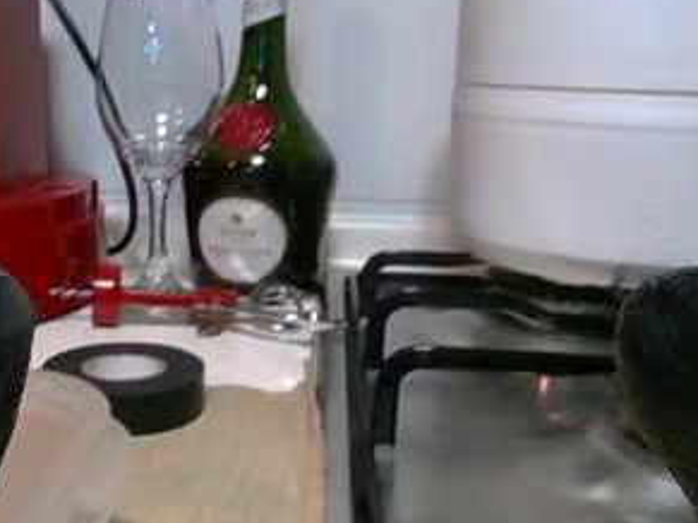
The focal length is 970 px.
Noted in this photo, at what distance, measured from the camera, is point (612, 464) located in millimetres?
351

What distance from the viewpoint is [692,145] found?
0.441m

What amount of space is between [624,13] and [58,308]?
0.334 metres

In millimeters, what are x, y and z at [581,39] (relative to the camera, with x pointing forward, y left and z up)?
(454, -106, 102)

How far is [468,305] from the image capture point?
49.2 centimetres

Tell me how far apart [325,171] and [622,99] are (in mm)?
195

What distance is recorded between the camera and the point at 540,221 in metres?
0.474

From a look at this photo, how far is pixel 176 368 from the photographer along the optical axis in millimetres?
407

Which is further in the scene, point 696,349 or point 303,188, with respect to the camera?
point 303,188

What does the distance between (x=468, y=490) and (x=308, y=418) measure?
93 mm

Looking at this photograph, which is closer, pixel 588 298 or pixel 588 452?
pixel 588 452

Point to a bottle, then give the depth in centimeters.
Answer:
(262, 154), 56.8 centimeters

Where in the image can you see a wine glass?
(159, 73)

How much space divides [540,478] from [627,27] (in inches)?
8.50

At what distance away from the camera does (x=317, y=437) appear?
37.1cm

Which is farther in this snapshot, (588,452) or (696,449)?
(588,452)

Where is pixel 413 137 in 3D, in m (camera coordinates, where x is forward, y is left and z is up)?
(0.659, -0.042, 0.083)

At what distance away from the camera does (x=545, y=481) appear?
1.100 feet

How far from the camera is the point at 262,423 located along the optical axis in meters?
0.389
